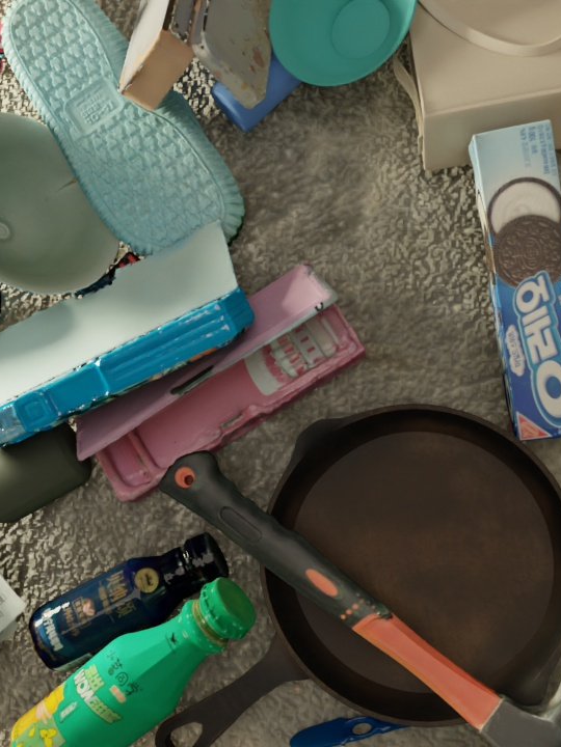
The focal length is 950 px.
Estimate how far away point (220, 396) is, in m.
0.690
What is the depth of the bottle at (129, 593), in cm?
74.3
